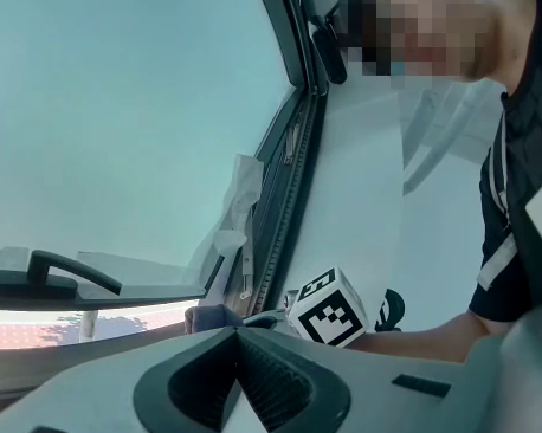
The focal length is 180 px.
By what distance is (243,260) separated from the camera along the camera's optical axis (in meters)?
0.459

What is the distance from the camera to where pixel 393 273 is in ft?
1.329

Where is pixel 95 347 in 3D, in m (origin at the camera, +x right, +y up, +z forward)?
(-0.216, -0.163, 0.120)

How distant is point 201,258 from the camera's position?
0.444m

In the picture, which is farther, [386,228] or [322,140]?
[322,140]

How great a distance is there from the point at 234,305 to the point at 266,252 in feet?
0.574

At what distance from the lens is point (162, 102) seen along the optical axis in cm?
23.1

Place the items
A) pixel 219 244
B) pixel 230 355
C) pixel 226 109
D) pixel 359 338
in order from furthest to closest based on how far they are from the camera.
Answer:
pixel 219 244, pixel 226 109, pixel 359 338, pixel 230 355

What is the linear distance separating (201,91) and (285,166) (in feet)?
1.009

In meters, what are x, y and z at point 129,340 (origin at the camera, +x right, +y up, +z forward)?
(-0.203, -0.182, 0.172)

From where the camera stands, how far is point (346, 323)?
16.3cm

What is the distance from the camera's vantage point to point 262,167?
1.645 feet

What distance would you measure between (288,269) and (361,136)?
0.468 meters

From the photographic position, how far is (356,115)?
0.571 m

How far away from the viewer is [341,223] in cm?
48.3

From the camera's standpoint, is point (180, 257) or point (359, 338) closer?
point (359, 338)

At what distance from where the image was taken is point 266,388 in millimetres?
67

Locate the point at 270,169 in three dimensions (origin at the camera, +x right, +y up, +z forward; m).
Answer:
(0.000, 0.137, 0.527)

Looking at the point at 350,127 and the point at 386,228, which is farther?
the point at 350,127

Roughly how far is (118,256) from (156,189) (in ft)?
0.445

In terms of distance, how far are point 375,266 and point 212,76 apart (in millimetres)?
558

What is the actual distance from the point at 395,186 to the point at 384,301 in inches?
11.89

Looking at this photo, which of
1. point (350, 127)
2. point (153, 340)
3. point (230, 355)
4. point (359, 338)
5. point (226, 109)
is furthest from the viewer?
point (350, 127)
